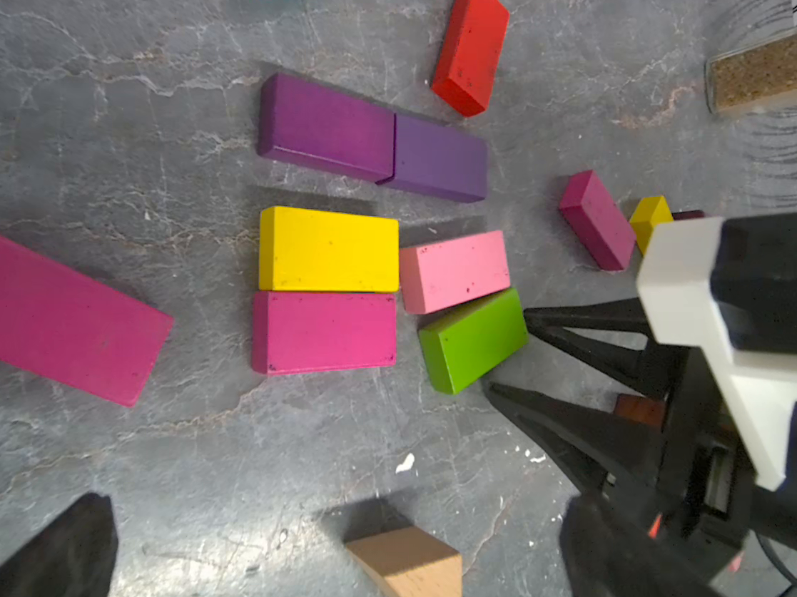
Relative to the hand, does the green brick at pixel x=476, y=336 fall on the left or right? Reply in plain English.

I'm going with right.

What left-right shift would put the TCP in line with the pink brick at pixel x=457, y=270 (cm)? Reply in plain English.

5.8 cm to the right or so.

The green brick at pixel x=476, y=336 — how far ahead of the fingertips along the approach axis (cm)? Reply in plain English.

The green brick at pixel x=476, y=336 is 12.5 cm ahead.

Suppose you drive the end effector forward by 4.4 cm. Would you still come up short of the yellow brick at pixel x=323, y=249? Reply YES or NO.

YES.

